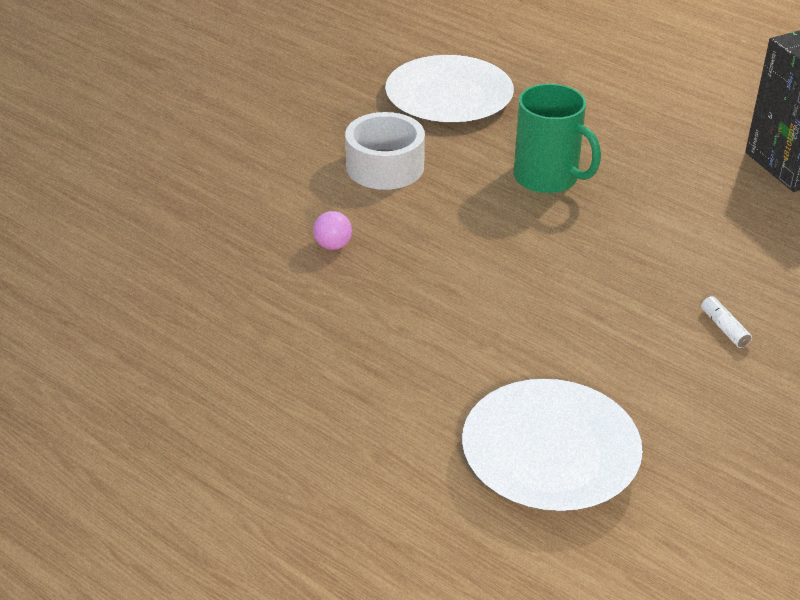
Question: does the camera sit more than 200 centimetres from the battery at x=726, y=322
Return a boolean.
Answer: False

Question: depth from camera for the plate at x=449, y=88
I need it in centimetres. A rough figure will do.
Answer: The plate at x=449, y=88 is at a depth of 170 centimetres.

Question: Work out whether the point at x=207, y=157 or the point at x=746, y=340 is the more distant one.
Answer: Of the point at x=207, y=157 and the point at x=746, y=340, the more distant from the viewpoint is the point at x=207, y=157.

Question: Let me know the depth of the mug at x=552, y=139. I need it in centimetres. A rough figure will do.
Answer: From where the picture was taken, the mug at x=552, y=139 is about 148 centimetres away.

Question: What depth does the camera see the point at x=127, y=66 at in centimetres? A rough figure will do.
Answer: From the lens, the point at x=127, y=66 is about 174 centimetres away.

